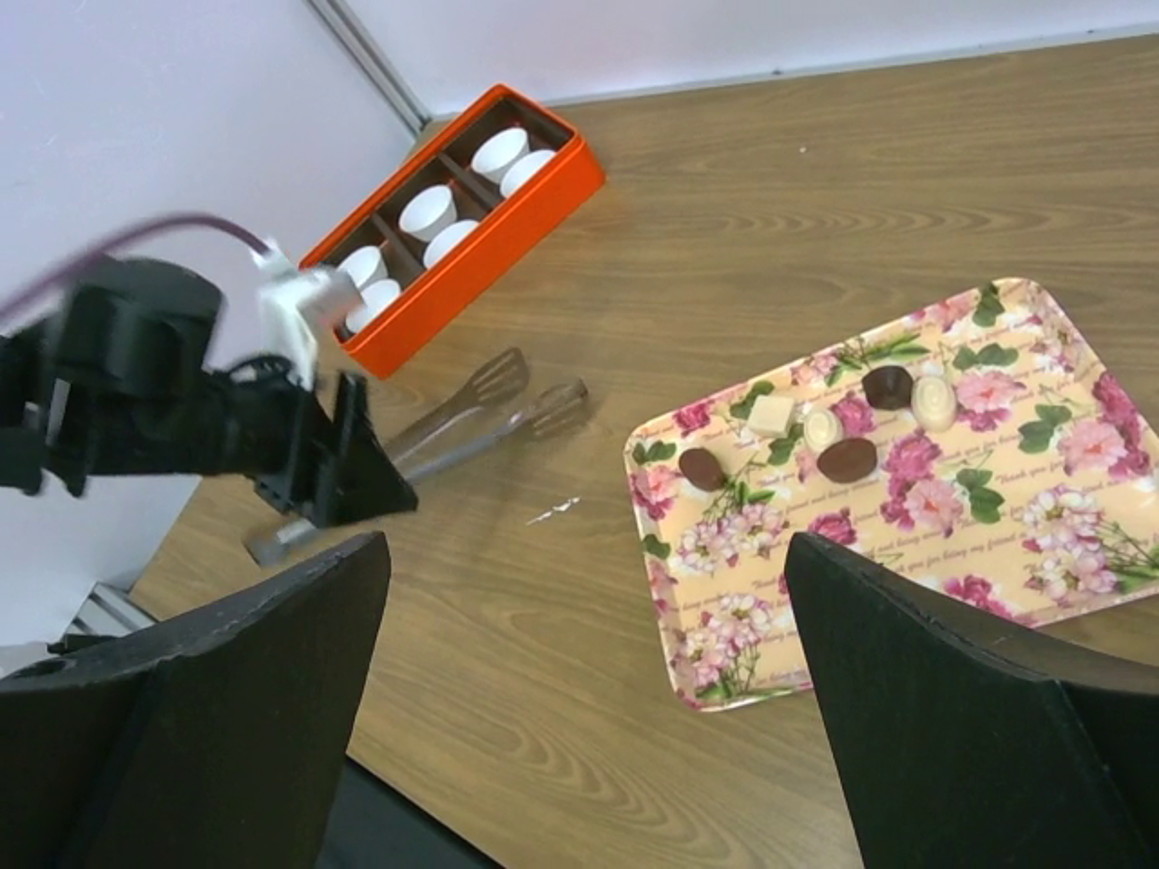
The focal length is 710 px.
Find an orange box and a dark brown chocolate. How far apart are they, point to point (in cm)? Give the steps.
Orange box: at (517, 221), depth ~ 69.8 cm
Dark brown chocolate: at (701, 469), depth ~ 49.8 cm
Offset across the image ~ 27.9 cm
Depth offset = 69.8 - 49.8 = 20.0 cm
Total distance = sqrt(offset across the image**2 + depth offset**2) = sqrt(27.9**2 + 20.0**2) = 34.3 cm
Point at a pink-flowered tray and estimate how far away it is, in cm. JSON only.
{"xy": [1020, 511], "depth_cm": 39.8}
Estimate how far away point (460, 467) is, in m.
0.625
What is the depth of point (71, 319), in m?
0.330
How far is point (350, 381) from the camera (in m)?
0.433
